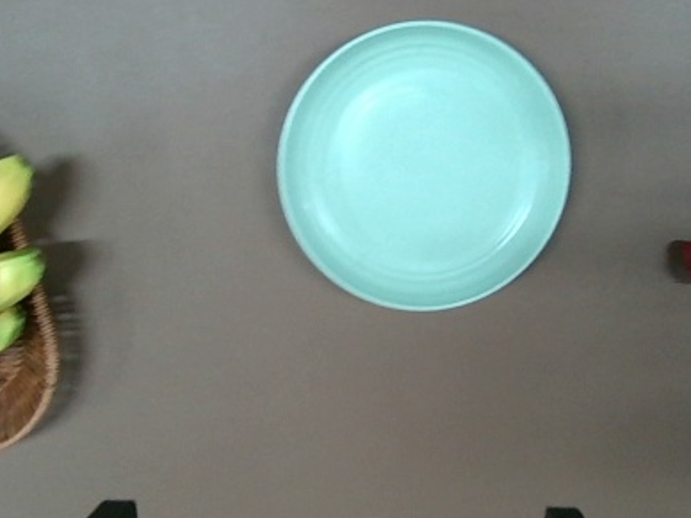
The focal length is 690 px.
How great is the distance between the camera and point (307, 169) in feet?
1.619

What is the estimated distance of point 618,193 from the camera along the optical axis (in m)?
0.490

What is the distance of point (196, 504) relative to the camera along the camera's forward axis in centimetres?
59.2

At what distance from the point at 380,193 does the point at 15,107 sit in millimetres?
268

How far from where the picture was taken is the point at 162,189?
1.698 feet

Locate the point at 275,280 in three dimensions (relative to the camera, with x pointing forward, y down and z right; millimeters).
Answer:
(530, 17, -53)

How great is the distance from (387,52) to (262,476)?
1.163ft

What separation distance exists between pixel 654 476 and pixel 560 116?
312 mm

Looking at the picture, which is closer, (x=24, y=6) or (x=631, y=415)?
(x=24, y=6)

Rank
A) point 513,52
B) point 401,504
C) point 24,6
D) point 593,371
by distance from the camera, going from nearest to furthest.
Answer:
1. point 513,52
2. point 24,6
3. point 593,371
4. point 401,504

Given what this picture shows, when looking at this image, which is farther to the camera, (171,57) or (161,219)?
(161,219)

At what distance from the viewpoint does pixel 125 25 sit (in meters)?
0.487

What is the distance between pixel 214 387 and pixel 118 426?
0.091 m

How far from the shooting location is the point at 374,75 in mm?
477

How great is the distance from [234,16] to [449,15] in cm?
14.6

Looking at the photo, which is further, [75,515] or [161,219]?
[75,515]

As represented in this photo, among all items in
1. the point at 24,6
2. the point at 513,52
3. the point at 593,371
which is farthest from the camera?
the point at 593,371

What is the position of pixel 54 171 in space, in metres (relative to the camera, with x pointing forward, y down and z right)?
(0.520, -0.064, -0.213)

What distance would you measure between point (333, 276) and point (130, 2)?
23.2 cm

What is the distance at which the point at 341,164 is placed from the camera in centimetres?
49.7

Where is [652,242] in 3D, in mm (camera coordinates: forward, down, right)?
(498, -12, 227)

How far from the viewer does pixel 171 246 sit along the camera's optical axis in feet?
1.737

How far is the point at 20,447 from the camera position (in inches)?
23.23
